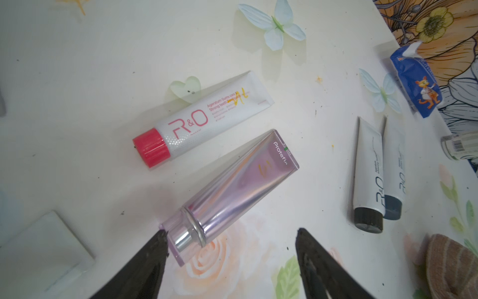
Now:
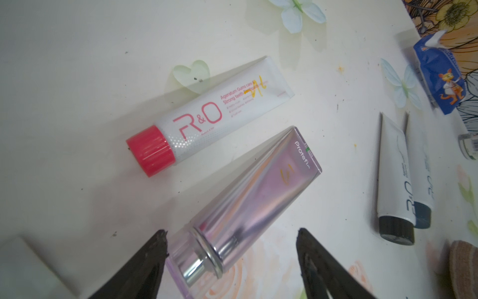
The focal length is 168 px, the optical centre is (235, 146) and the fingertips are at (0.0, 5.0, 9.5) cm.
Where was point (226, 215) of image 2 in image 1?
[210, 199]
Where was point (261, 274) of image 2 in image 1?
[243, 252]
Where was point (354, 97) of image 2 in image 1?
[332, 103]
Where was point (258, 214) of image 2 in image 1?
[238, 201]
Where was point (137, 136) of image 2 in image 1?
[141, 136]
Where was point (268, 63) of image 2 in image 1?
[251, 77]
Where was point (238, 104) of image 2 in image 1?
[222, 111]
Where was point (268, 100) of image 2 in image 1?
[250, 107]
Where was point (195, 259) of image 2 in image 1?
[185, 231]
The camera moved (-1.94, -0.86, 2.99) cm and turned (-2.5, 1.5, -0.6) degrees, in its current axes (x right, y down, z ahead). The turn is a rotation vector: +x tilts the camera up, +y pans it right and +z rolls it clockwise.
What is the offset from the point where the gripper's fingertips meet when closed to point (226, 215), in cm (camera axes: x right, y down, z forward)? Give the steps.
Same point in image 1: (210, 199)
Lens distortion: small
Corrected for the turn = (210, 199) rotated by (2.5, -1.5, 0.6) degrees = (205, 191)
Parallax in y = 191 - 215 = -24 px
Pixels from centre = 191 - 146 = 45 px
Depth = (focal length * move down - pixels from centre * move ahead) / parallax = (168 * (-0.86) - 45 * 2.99) / (-24) = (-144.48 - 134.55) / (-24) = -279.03 / (-24) = 11.6 cm
Right of the camera ~ -0.7 cm
Down from the camera ~ 4.5 cm
Offset = (right, down, depth) - fingertips = (-0.7, 4.5, 11.6) - (0.0, 5.0, 9.5) = (-0.7, -0.5, 2.1) cm
Between the fingers? no
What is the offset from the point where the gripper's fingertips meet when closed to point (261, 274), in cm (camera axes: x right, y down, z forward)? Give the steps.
Same point in image 1: (243, 252)
Lens distortion: small
Corrected for the turn = (243, 252) rotated by (2.5, -1.5, 0.6) degrees = (237, 242)
Parallax in y = 242 - 274 = -32 px
Pixels from centre = 242 - 146 = 96 px
Depth = (focal length * move down - pixels from centre * move ahead) / parallax = (168 * (-0.86) - 96 * 2.99) / (-32) = (-144.48 - 287.04) / (-32) = -431.52 / (-32) = 13.5 cm
Right of the camera ~ 2.1 cm
Down from the camera ~ 9.7 cm
Offset = (right, down, depth) - fingertips = (2.1, 9.7, 13.5) - (0.0, 5.0, 9.5) = (2.1, 4.7, 4.0) cm
Between the fingers? no
